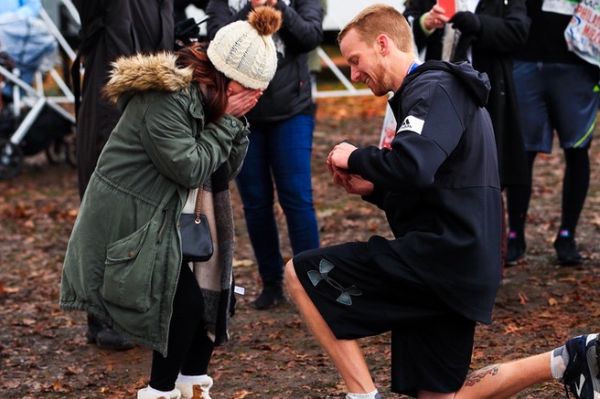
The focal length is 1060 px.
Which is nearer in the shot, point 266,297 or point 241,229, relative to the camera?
point 266,297

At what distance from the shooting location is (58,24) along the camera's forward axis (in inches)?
601

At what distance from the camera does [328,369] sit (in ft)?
17.6

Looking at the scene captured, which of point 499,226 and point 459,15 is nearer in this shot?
point 499,226

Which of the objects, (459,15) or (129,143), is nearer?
(129,143)

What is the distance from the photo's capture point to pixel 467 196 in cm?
411

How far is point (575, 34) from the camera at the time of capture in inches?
262

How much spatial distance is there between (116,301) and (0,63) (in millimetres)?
8099

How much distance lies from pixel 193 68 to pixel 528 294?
309 cm

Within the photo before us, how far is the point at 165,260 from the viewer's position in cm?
415

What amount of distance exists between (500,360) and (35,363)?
2541 millimetres

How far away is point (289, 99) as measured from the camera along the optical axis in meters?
6.16

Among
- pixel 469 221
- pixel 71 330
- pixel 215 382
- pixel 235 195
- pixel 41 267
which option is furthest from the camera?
pixel 235 195

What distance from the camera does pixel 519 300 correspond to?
635cm

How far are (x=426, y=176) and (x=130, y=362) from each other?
8.07 ft

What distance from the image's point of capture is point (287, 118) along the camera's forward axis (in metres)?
6.15

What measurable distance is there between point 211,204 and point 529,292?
2.76 m

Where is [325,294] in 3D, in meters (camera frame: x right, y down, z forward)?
(0.10, 0.38, 4.22)

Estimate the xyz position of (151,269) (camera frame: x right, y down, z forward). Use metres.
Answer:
(-0.58, 0.27, 4.11)

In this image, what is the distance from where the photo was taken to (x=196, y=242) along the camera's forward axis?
4.25m

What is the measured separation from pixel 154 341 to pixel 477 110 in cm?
157

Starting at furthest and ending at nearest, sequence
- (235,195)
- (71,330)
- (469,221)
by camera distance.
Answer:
(235,195)
(71,330)
(469,221)

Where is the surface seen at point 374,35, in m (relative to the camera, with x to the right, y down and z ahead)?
(0.30, -0.66, 4.22)
